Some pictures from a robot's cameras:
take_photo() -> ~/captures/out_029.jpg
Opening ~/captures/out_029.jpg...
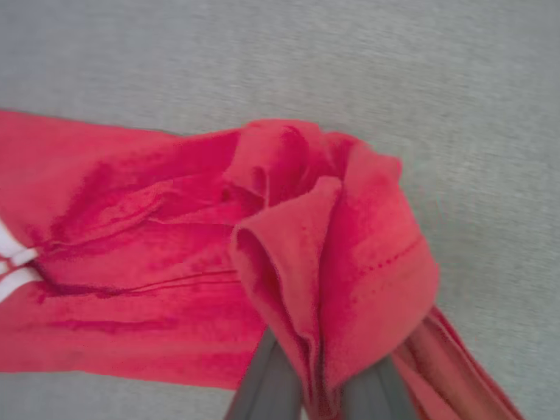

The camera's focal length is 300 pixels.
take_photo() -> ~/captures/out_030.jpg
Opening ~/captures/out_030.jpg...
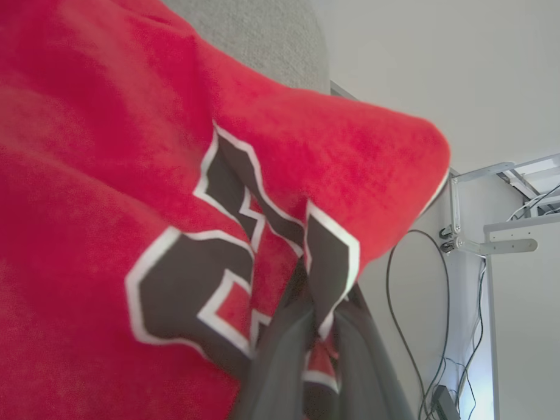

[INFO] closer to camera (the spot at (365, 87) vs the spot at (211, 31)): spot at (211, 31)
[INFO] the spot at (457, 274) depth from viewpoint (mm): 782
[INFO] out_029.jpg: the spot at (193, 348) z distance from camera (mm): 154
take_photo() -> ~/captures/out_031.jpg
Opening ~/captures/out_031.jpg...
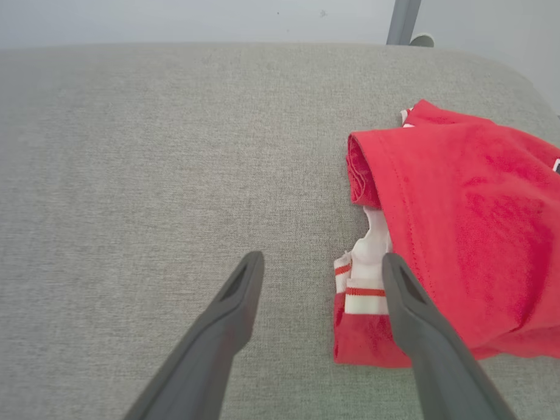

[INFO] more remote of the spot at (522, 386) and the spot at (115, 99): spot at (115, 99)
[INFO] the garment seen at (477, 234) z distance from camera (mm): 150
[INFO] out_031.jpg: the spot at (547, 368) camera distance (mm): 148
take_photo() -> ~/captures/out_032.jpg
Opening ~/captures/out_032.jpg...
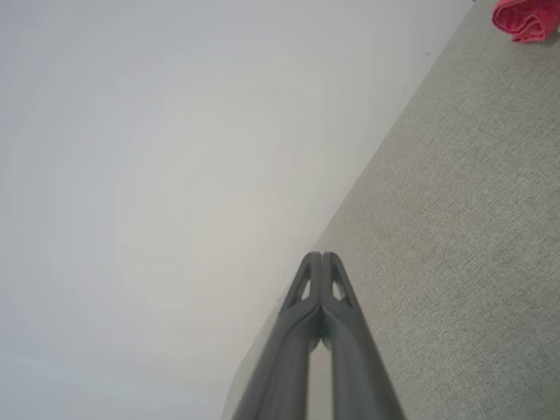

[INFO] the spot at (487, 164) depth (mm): 192
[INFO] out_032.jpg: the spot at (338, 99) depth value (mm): 526
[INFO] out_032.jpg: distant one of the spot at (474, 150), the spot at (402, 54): spot at (402, 54)
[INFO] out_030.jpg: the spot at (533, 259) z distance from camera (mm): 717
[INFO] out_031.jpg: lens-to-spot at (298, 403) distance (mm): 147
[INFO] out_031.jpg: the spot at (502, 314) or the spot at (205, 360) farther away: spot at (502, 314)
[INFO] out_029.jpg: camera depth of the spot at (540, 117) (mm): 151
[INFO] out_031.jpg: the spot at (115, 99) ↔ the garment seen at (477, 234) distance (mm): 288
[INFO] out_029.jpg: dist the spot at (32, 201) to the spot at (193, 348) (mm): 111
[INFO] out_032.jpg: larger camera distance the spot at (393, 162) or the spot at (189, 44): spot at (189, 44)
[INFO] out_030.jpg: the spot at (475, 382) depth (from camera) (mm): 721
